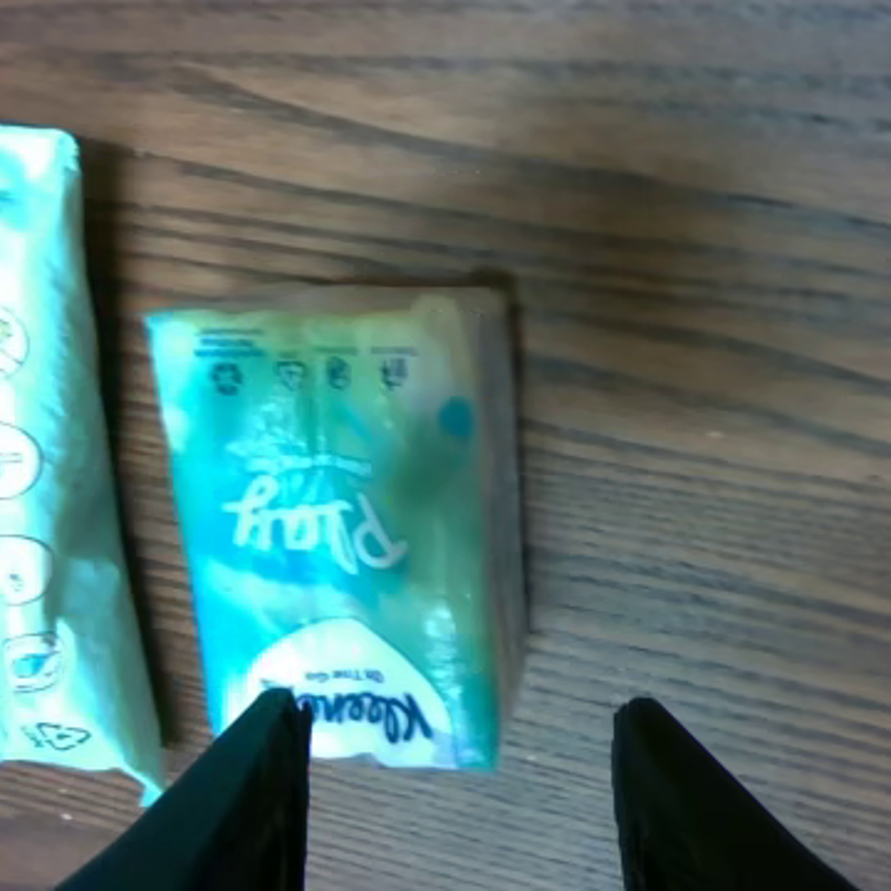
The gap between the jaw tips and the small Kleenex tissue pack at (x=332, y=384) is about 1.9 in.
